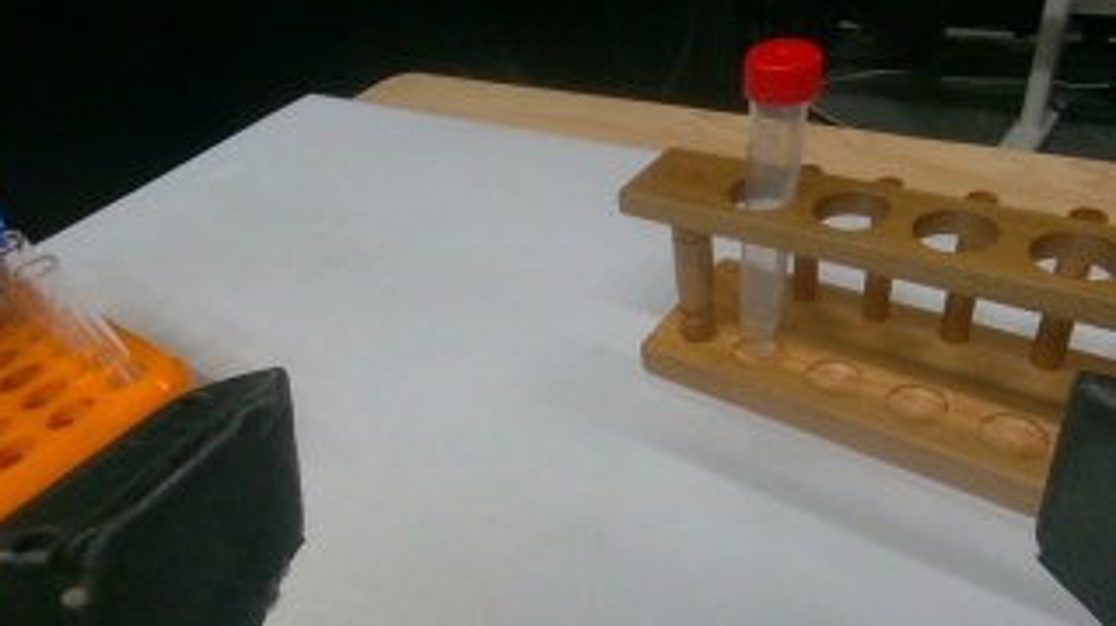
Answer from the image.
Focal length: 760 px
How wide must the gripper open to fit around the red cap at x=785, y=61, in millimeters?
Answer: 20 mm
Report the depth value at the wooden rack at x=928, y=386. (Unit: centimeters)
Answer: 26.4 cm
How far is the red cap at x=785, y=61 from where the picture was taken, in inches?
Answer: 8.1 in
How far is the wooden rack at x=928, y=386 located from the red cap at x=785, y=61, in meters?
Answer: 0.126 m
